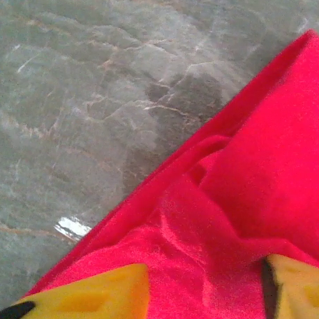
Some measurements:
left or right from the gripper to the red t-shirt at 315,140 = Right
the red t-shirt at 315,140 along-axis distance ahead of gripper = 0.027 metres
